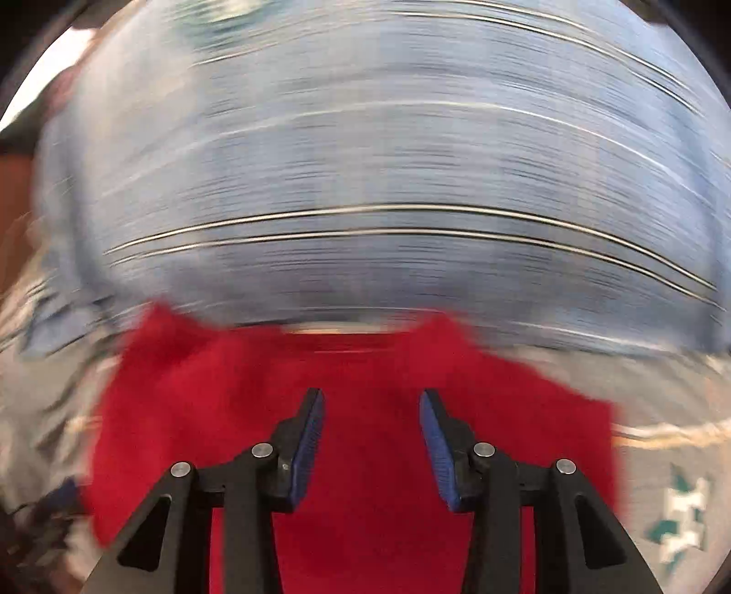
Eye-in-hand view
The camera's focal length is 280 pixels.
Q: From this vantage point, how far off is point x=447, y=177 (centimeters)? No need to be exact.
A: 15
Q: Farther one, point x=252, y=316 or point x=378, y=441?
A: point x=252, y=316
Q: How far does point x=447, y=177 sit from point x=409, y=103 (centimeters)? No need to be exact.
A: 5
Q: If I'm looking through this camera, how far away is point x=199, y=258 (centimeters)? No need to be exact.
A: 22
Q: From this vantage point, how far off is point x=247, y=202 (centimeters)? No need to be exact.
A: 19
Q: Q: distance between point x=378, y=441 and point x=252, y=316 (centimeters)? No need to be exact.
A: 18
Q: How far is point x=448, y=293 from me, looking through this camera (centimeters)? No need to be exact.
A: 20
